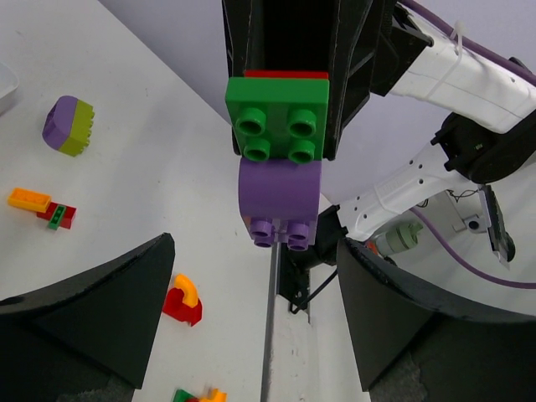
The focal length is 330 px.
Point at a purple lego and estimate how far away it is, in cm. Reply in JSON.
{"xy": [278, 188], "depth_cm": 11.8}
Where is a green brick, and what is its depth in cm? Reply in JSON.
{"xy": [278, 115], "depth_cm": 10.1}
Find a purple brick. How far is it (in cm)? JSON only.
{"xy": [56, 130], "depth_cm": 36.0}
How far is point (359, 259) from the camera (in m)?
0.12
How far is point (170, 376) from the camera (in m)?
0.36
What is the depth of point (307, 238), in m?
0.13
